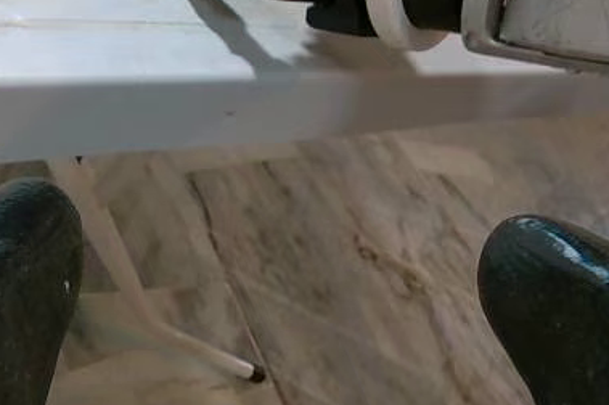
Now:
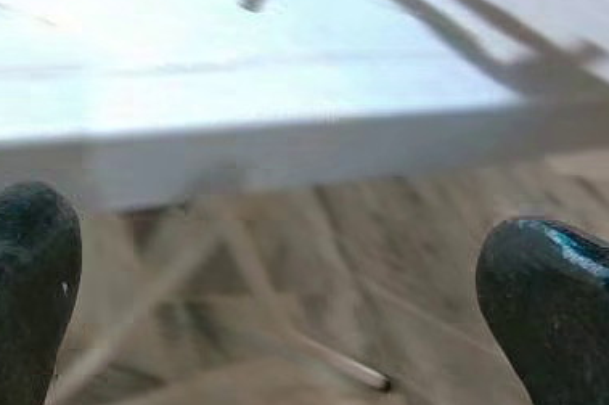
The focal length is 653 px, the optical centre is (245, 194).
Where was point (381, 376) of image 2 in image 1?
[251, 367]
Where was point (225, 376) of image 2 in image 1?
[94, 374]
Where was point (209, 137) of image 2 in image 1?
[9, 94]
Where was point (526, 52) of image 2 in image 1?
hidden
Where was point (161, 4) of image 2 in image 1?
out of view
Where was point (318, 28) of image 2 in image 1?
out of view
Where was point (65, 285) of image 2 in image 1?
on the gripper
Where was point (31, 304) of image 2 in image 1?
on the gripper
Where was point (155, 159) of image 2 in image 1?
out of view
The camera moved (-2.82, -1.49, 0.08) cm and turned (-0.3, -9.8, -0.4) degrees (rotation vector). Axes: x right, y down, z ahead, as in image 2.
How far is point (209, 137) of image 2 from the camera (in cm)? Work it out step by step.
Same point in image 1: (9, 94)
Lens distortion: small
Corrected for the turn = (9, 94) rotated by (0.3, 9.8, 0.4) degrees = (130, 94)
Shift in x = 130 − 209 = -79 px
Pixels from centre = 130 − 245 = -115 px
Depth = (focal length × move right − pixels from centre × move ahead) ÷ shift = (653 × (-2.82) − (-115) × 0.08) ÷ (-79) = (-1841.46 − (-9.2)) ÷ (-79) = -1832.26 ÷ (-79) = 23.2 cm
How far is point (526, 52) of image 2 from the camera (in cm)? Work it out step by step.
Same point in image 1: hidden, so can't triangulate
Depth ≈ 30.2 cm
